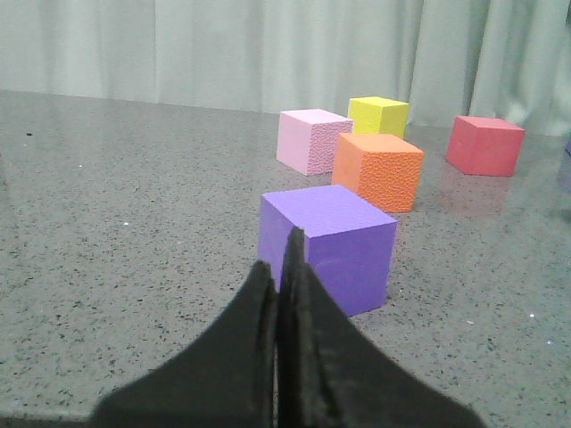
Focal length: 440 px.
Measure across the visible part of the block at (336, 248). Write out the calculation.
Actual size ≈ 8.2 cm
Edges: (259, 237), (391, 257)
Apparent size = √((391 − 259)² + (257 − 237)²) = 134 px
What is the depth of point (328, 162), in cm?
49.6
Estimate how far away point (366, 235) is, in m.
0.242
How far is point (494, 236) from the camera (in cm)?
38.1
